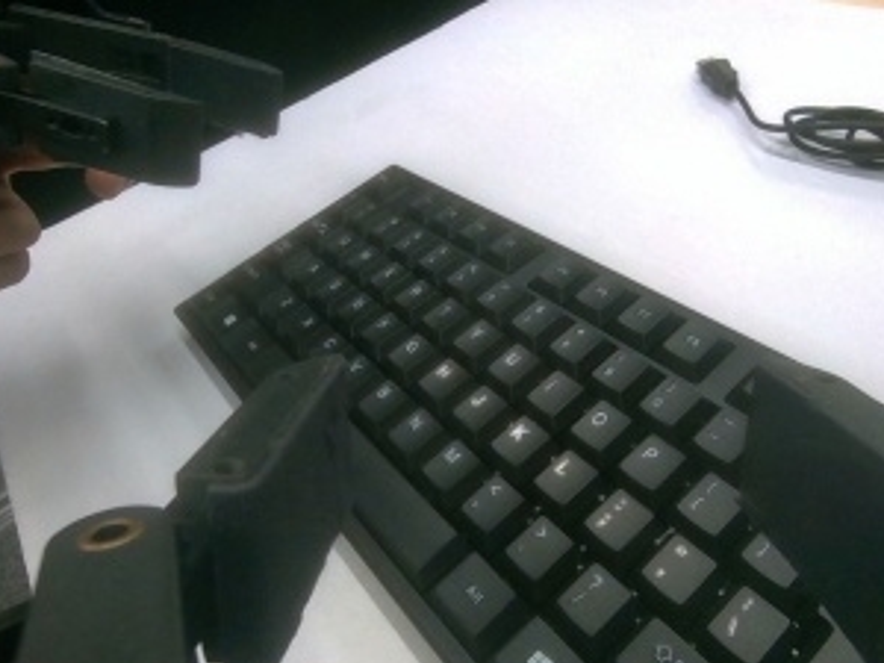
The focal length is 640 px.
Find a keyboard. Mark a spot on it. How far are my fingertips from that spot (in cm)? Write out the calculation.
Where the fingertips would meet: at (538, 391), depth ~ 11.2 cm
Keyboard: at (555, 537), depth ~ 16.4 cm
Ahead = object depth - fingertip depth = 16.4 - 11.2 = 5.2 cm
Right of the fingertips ~ 0.8 cm
Down from the fingertips ~ 4.1 cm
Total distance = sqrt(ahead**2 + right**2 + down**2) = sqrt(5.2**2 + 0.8**2 + 4.1**2) = 6.7 cm
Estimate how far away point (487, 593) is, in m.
0.159
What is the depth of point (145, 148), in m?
0.162
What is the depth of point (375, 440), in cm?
20.8
